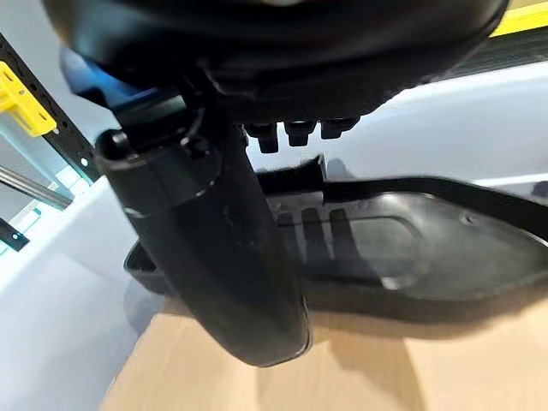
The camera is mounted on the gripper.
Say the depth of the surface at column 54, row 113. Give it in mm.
374 millimetres
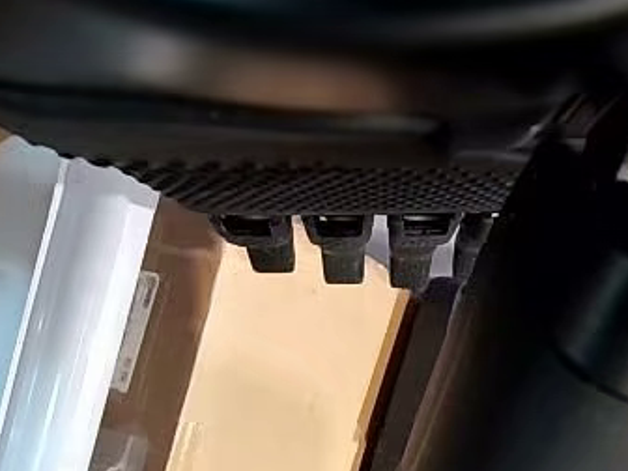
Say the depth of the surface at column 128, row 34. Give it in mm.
57 millimetres
